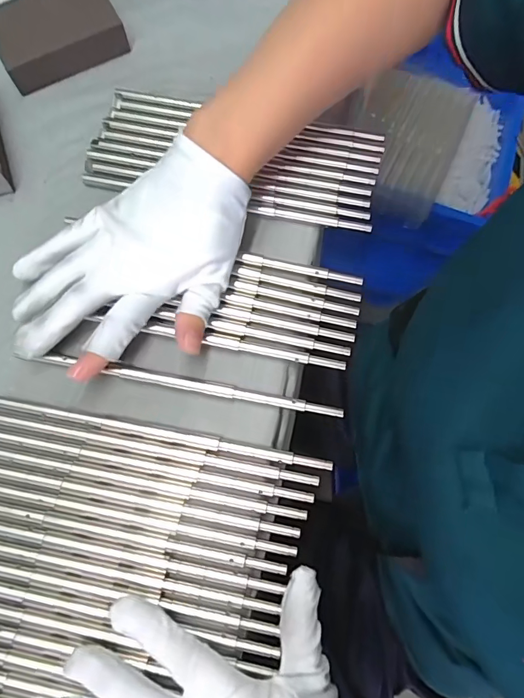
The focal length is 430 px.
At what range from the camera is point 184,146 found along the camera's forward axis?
0.259 m

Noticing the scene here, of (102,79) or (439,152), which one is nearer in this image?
(102,79)

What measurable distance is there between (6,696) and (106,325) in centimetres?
20.2

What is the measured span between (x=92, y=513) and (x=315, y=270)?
0.206 meters

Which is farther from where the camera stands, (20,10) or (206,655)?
(20,10)

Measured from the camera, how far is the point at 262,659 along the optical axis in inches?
9.23

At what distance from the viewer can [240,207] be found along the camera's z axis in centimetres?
27.0

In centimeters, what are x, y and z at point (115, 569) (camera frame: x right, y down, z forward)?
(-8.3, 12.4, 24.4)

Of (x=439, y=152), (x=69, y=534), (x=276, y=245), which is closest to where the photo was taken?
(x=69, y=534)

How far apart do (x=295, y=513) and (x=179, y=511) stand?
67 millimetres

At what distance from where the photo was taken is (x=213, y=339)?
280mm

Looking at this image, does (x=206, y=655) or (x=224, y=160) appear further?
(x=224, y=160)

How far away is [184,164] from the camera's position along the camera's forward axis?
258mm

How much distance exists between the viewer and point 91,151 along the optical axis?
1.044 ft

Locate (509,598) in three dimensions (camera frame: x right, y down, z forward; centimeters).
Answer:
(10.0, 10.1, 18.0)

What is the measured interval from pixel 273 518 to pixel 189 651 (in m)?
0.077

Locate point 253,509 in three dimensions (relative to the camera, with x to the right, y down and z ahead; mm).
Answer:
(-5, 93, 254)

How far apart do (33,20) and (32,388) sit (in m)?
0.289

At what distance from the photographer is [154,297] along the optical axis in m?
0.263

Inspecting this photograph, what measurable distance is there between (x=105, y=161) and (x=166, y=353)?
0.517 feet

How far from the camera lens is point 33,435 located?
0.265m

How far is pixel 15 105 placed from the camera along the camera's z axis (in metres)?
0.332

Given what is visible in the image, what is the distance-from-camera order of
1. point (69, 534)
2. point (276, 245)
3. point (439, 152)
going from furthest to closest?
point (439, 152), point (276, 245), point (69, 534)
